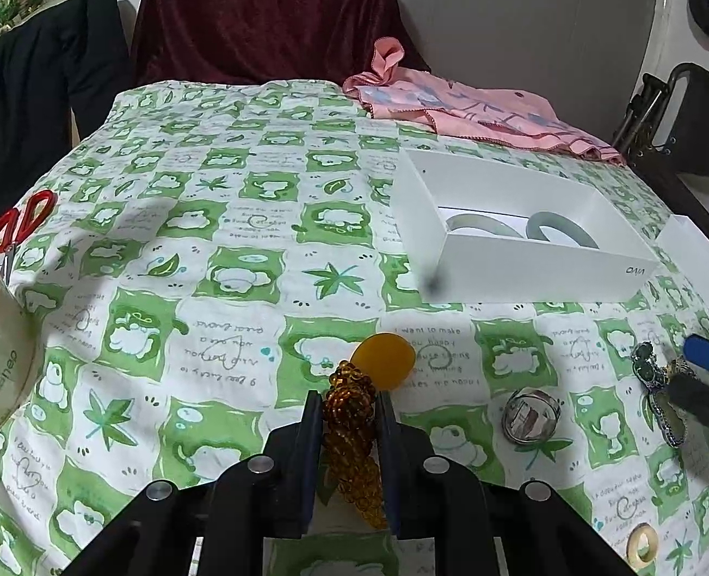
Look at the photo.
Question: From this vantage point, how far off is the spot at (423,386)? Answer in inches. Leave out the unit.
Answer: 5.4

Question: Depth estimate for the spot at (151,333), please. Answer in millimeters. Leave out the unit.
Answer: 135

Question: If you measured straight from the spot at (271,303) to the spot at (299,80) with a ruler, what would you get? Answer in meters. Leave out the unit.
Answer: 0.464

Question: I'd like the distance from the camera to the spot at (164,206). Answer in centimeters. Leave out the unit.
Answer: 21.2

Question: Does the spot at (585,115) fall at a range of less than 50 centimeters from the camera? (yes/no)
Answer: No

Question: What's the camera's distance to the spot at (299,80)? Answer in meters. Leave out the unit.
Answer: 0.464

